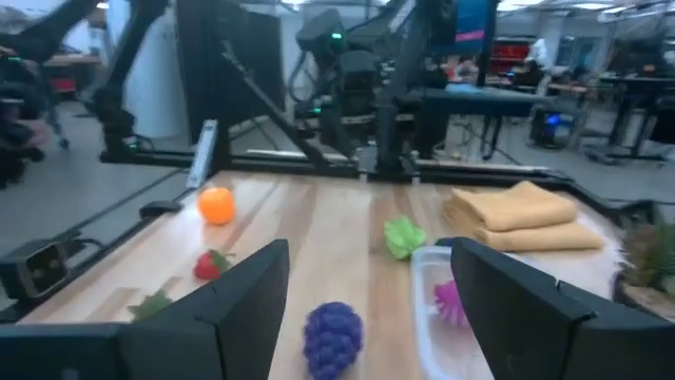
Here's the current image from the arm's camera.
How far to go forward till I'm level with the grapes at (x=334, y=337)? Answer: 11.0 cm
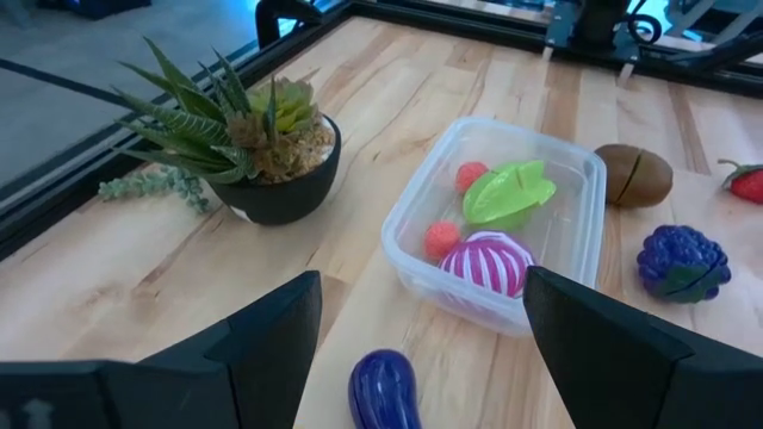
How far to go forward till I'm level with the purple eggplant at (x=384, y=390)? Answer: 5.2 cm
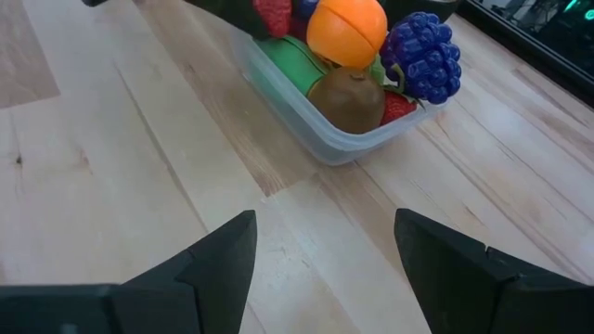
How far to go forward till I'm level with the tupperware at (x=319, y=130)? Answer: 8.6 cm
